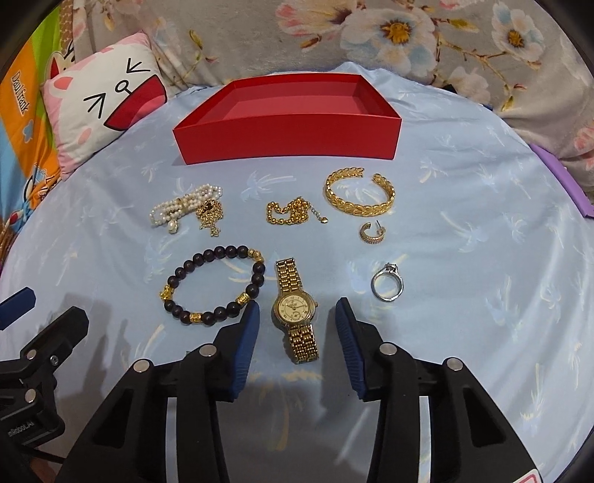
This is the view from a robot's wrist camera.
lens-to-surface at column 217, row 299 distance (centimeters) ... 13.3
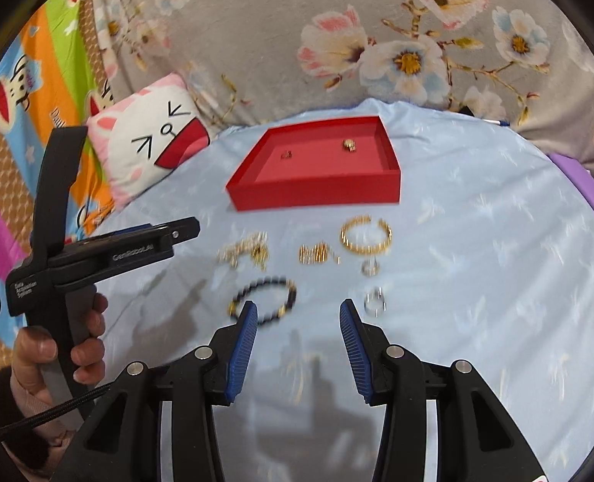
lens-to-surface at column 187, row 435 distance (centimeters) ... 4.0
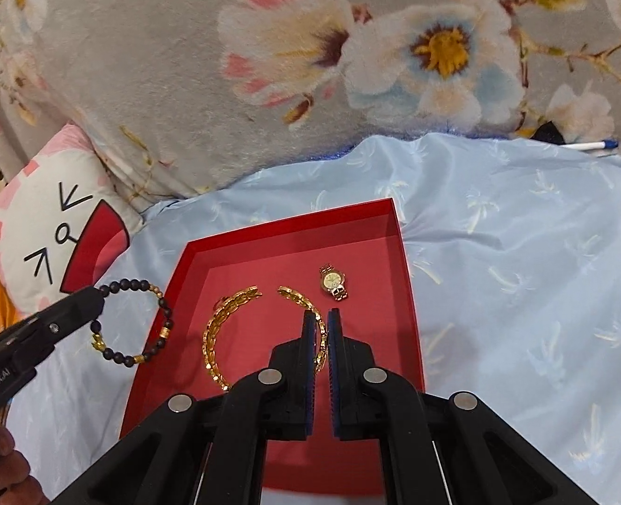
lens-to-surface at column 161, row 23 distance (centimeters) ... 23.3
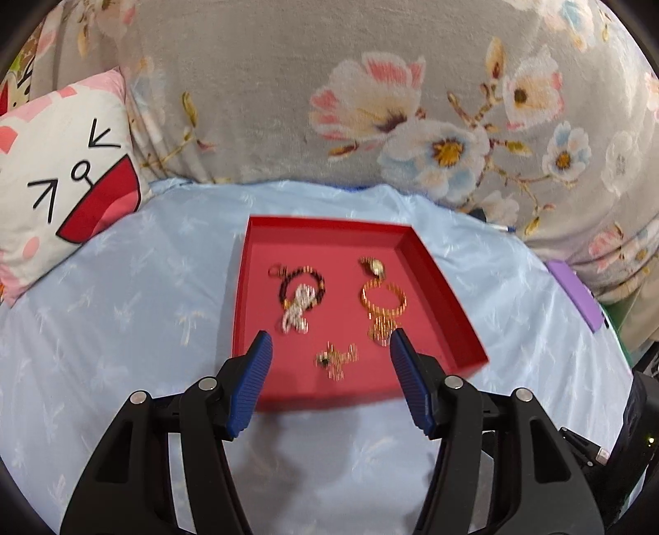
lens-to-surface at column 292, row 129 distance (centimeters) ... 38.6
